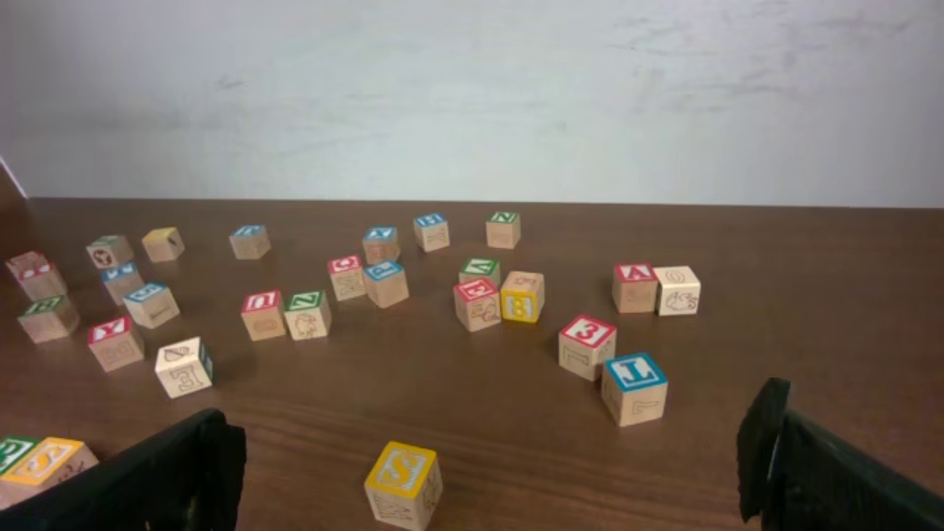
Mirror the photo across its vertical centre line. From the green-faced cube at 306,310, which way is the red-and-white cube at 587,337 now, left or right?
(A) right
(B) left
(B)
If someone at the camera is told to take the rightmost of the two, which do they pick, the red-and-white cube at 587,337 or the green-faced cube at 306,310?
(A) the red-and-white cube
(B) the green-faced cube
(A)
